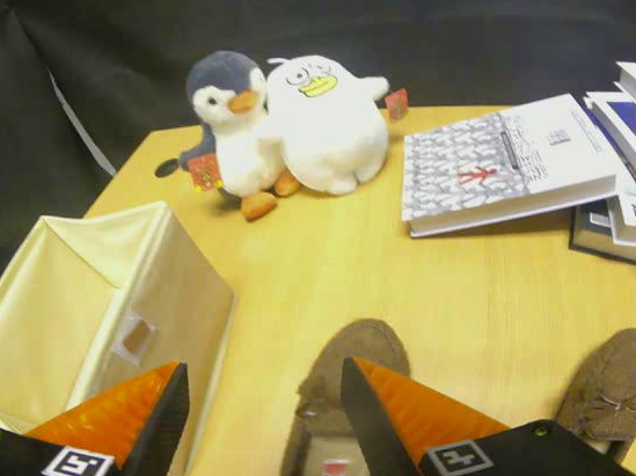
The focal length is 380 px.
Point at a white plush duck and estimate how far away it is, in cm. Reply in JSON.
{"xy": [328, 126], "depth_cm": 43.0}
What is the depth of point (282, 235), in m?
0.482
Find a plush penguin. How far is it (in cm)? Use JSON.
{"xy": [235, 132], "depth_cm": 45.9}
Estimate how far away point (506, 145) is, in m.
0.371
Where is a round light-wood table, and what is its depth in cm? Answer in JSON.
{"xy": [438, 293], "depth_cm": 34.8}
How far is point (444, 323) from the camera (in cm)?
32.3
